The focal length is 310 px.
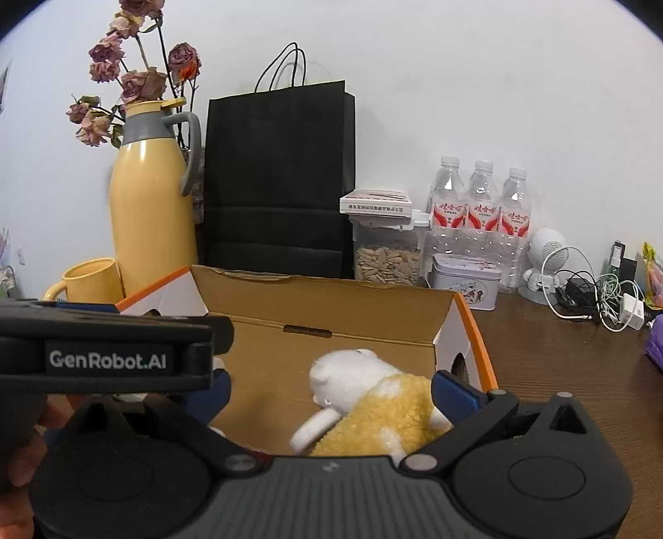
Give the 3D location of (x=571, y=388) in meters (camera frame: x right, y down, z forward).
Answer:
(0.264, 0.099, 0.253)

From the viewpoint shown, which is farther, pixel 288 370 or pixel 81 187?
pixel 81 187

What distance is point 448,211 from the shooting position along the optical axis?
46.9cm

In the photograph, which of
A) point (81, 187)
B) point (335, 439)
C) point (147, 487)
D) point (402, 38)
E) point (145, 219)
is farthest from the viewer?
point (81, 187)

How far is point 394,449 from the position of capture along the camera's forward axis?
0.150 metres

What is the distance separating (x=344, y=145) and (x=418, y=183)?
0.574ft

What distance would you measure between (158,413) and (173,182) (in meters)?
0.406

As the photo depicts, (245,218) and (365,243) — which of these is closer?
(365,243)

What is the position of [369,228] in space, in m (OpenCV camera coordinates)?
(0.053, -0.101, 0.431)

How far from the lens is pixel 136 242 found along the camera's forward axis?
1.230 ft

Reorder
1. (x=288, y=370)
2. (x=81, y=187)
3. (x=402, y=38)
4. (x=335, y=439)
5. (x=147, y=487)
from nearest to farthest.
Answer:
(x=147, y=487)
(x=335, y=439)
(x=288, y=370)
(x=402, y=38)
(x=81, y=187)

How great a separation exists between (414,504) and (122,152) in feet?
1.671

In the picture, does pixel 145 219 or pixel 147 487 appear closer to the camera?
pixel 147 487

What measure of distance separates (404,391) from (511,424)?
0.356 ft

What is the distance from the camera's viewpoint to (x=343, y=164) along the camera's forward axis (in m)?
0.418

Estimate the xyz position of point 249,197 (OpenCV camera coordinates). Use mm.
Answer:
(-137, -167, 477)

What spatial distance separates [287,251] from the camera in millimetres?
489

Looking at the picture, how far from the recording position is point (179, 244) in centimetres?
41.6

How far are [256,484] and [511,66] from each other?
0.662 metres

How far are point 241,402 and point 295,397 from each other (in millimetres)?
48

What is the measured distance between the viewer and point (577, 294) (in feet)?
1.430

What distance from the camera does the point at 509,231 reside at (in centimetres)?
45.6

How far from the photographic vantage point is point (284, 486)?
0.160ft
